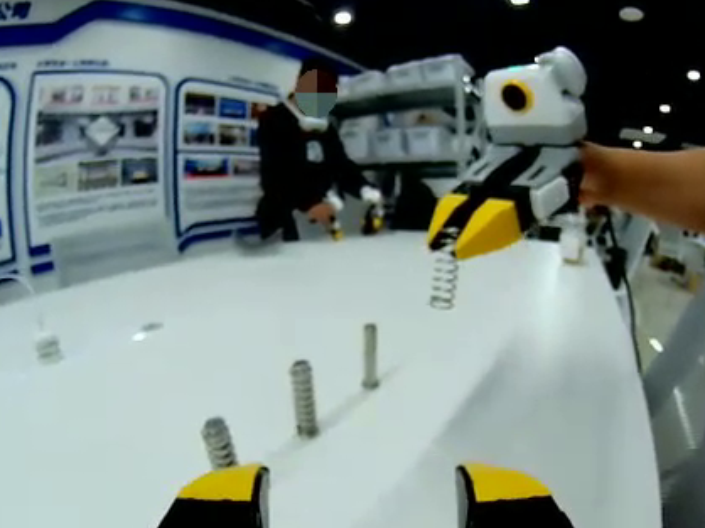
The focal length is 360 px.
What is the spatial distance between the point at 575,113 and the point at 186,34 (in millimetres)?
2644

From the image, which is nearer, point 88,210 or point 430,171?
point 88,210

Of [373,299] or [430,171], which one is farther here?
[430,171]

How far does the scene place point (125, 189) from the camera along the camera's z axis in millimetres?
1812

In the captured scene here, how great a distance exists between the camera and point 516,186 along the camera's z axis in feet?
0.704

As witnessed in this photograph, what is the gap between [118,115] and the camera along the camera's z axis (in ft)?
5.532

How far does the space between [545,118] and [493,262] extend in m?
0.773

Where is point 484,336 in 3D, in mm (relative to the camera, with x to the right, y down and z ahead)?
(164, 87, 413)

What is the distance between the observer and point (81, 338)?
1.334 ft

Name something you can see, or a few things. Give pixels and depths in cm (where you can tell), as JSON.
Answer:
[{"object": "white worktop", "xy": [64, 446], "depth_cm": 18.5}, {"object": "spring", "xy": [446, 280]}]

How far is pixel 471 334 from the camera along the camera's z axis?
16.67 inches

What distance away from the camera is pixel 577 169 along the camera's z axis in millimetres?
216

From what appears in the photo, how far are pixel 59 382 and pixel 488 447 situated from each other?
1.391 feet

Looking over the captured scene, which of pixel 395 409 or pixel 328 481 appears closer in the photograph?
pixel 328 481

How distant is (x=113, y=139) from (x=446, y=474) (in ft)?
7.508

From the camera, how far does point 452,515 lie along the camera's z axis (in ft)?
0.509

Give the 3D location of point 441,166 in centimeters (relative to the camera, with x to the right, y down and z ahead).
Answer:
(65.8, -74.3, 256.5)

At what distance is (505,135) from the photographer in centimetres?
26.0
